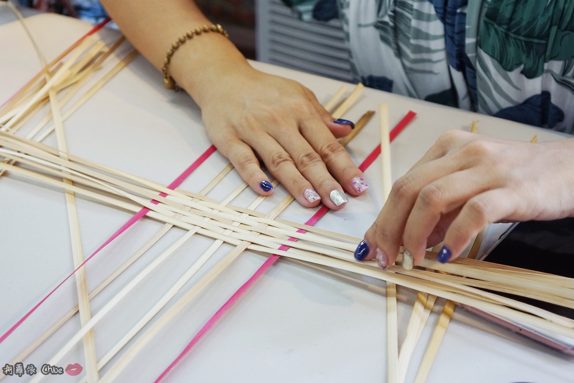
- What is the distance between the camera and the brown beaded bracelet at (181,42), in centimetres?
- 54 centimetres.
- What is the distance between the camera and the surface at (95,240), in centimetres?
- 44 centimetres.
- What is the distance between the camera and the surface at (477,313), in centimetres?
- 39 centimetres.
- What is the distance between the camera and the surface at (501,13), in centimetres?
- 49 centimetres.
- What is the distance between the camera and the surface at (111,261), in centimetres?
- 43 centimetres.
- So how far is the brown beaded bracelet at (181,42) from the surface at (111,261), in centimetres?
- 19 centimetres.
